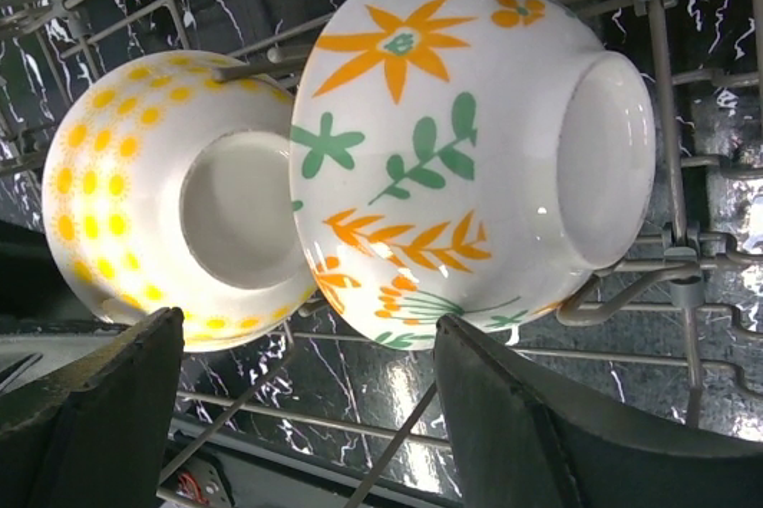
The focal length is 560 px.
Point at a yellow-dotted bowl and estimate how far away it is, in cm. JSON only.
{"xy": [168, 203], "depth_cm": 17.2}
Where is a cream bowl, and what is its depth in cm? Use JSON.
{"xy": [474, 141], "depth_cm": 12.6}
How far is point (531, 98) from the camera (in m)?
0.125
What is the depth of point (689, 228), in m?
0.235
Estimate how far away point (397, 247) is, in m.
0.139
